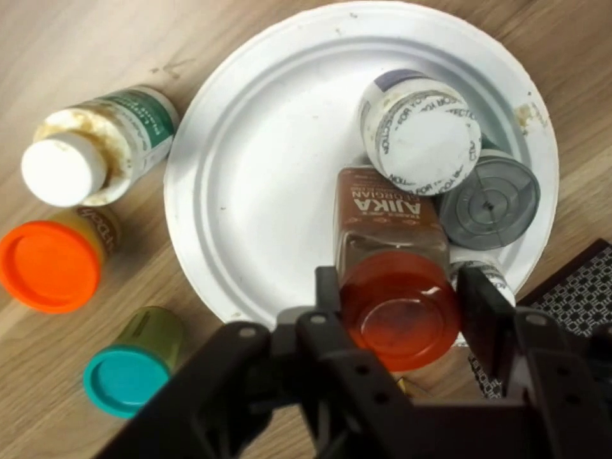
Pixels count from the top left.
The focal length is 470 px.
pixel (547, 243) vs pixel (9, 285) nearer: pixel (9, 285)
pixel (320, 92)-pixel (375, 380) closer to camera: pixel (375, 380)
3D distance between pixel (563, 118) and the flat round white plate at pixel (273, 178) (cm): 16.6
the flat round white plate at pixel (273, 178) depth (cm): 27.4
3D dist pixel (320, 92) to pixel (547, 243) (cm): 16.9
